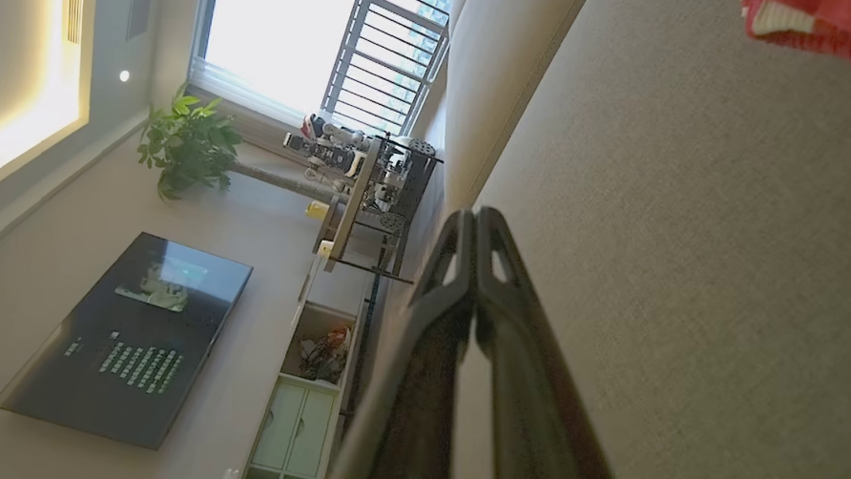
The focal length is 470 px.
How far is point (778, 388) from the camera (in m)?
0.148
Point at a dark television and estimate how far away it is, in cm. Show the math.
Pixel: (126, 336)
Endpoints: (75, 430), (172, 243)
Size in the image = √((172 − 75)² + (430 − 243)²) = 211 px
Physical size ≈ 121.2 cm
Depth = focal length × physical size ÷ size in the image = 470 × 121.2 ÷ 211 = 270.0 cm
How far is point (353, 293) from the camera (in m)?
3.055
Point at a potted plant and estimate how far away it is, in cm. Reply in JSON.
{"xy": [186, 149], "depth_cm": 349.6}
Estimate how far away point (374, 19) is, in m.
4.178
